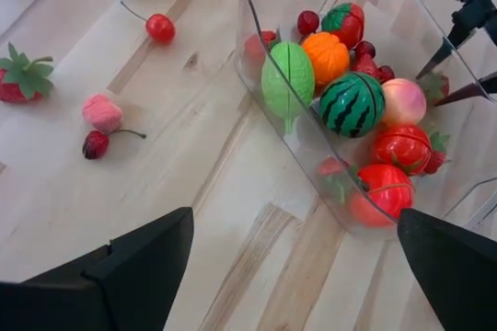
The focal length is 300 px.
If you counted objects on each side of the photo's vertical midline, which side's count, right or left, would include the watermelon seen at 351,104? right
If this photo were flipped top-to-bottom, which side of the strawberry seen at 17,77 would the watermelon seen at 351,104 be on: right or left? right
